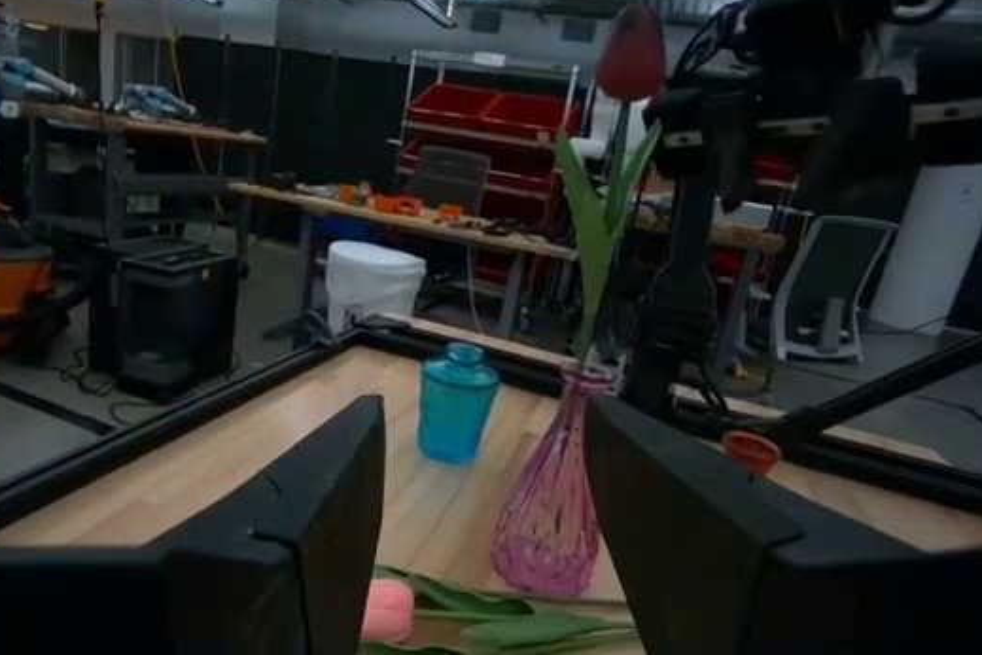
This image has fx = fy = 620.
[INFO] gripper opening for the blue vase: 6.2 cm
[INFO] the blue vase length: 10.7 cm
